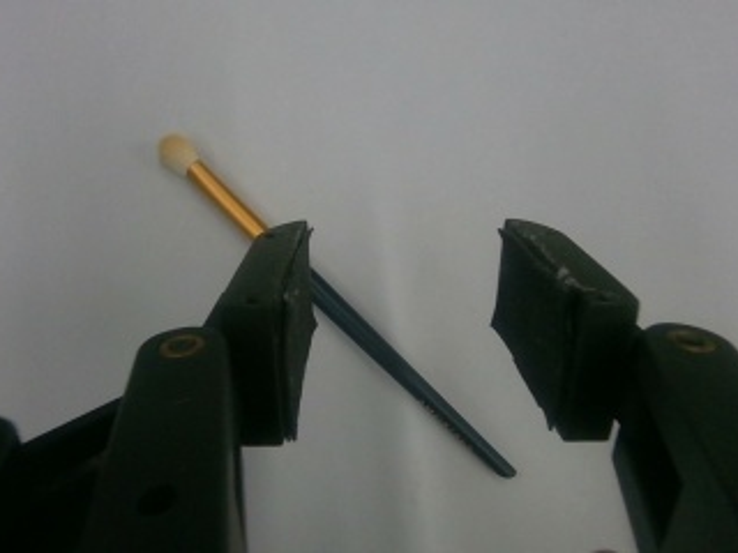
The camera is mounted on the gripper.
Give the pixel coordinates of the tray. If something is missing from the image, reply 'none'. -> none
Is distance camera to the brush at (344, 316) smaller than 9 cm? If something is missing from the image, reply 'none'. -> No
Quick one: depth of pixel (365, 452)? -> 15.9 cm
is the camera less than 10 cm away from pixel (496, 206) -> No
